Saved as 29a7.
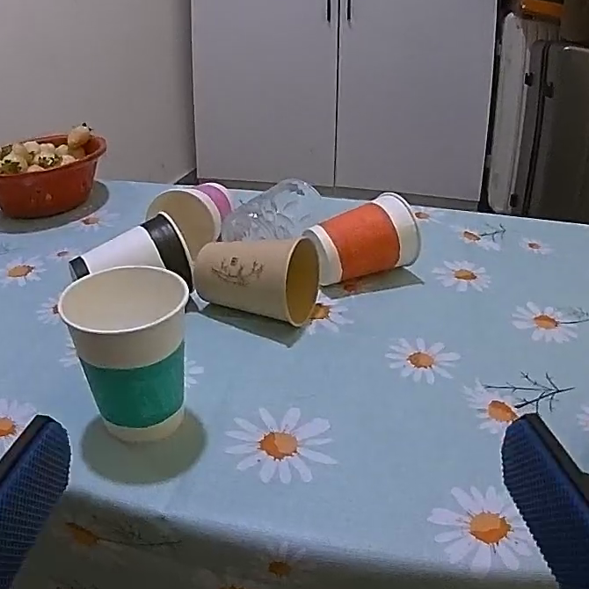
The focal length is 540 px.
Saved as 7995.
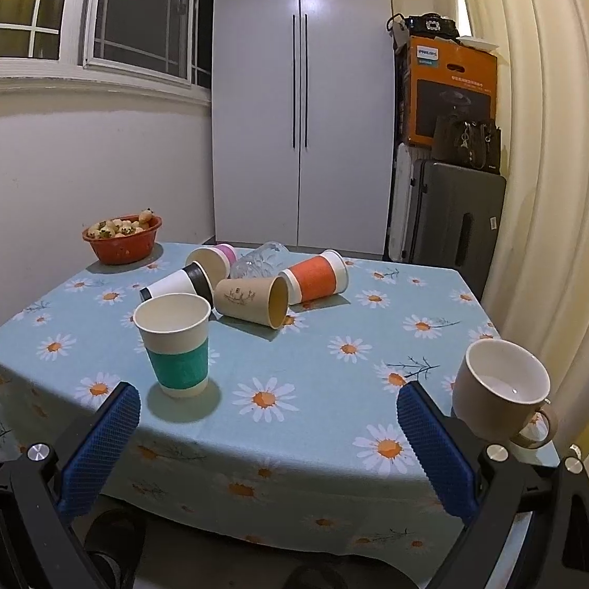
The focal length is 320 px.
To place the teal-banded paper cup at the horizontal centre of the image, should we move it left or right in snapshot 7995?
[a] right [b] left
[a] right
